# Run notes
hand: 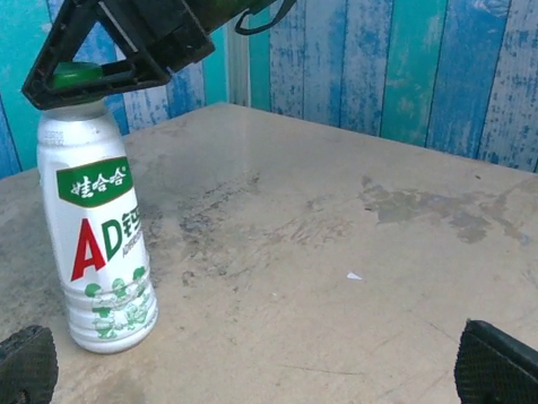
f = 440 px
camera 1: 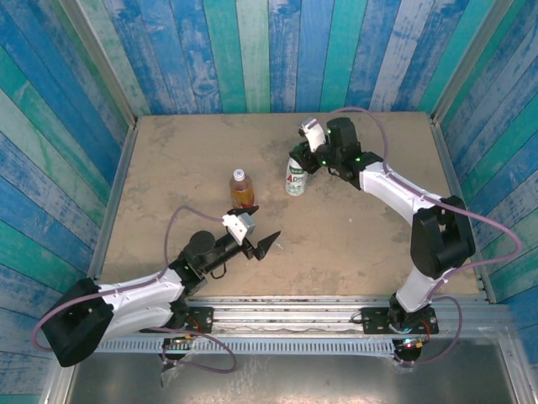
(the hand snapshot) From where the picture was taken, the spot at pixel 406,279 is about 40.4 centimeters away.
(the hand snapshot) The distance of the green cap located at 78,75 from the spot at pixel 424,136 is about 61.6 centimeters.
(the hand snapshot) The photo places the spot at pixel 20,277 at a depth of 39.7 centimeters.
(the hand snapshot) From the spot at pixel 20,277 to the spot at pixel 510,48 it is 66.2 centimeters.
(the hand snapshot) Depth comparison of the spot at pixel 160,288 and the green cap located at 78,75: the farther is the spot at pixel 160,288.
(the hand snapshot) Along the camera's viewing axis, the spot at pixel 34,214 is 49.8 centimeters out.
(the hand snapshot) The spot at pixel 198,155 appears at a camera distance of 65.0 centimeters.
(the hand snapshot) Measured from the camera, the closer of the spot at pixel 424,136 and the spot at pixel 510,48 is the spot at pixel 510,48.
